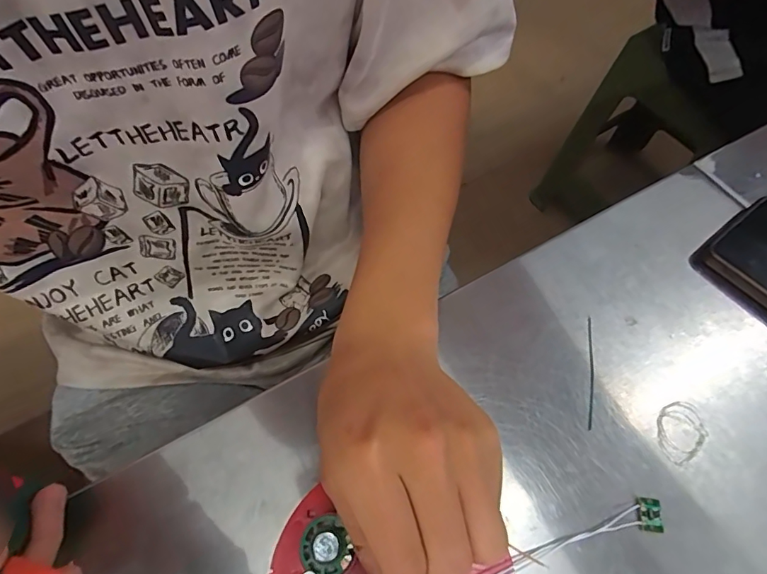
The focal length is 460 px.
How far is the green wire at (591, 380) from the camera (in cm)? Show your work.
Edges: (591, 317), (591, 429)
Physical size ≈ 7.0 cm
Size in the image = 429 − 317 = 112 px
Depth = focal length × physical size ÷ size in the image = 460 × 7.0 ÷ 112 = 28.8 cm
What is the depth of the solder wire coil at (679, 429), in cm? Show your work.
Edges: (665, 405), (693, 458)
Physical size ≈ 3.5 cm
Size in the image = √((693 − 665)² + (458 − 405)²) = 60 px
Depth = focal length × physical size ÷ size in the image = 460 × 3.5 ÷ 60 = 26.8 cm
